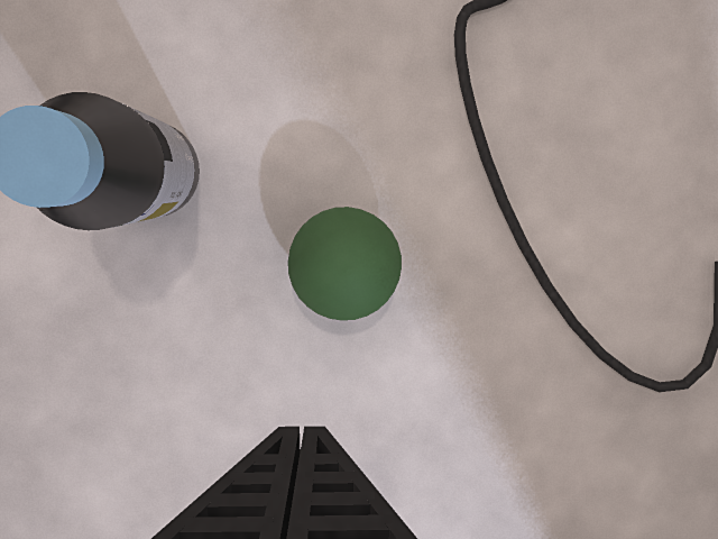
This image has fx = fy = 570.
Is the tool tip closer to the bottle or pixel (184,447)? the bottle
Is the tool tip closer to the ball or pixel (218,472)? the ball
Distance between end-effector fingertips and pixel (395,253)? 15.5 cm
